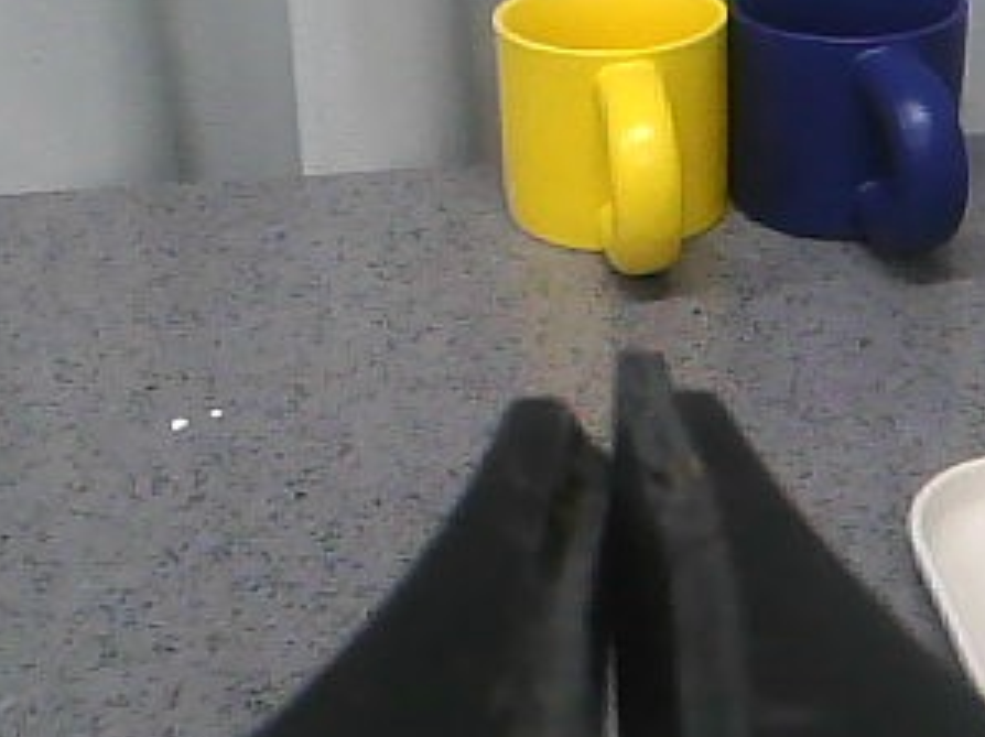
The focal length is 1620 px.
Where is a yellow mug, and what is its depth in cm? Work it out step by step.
Pixel: (613, 61)
Edge pixels: (504, 125), (725, 125)
Apparent span = 725 - 504 = 221 px
Real span ~ 8.3 cm
Depth = focal length * real span / apparent span = 1620 * 8.3 / 221 = 60.8 cm
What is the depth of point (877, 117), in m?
0.562
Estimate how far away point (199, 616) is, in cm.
42.6
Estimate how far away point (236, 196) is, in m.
0.661
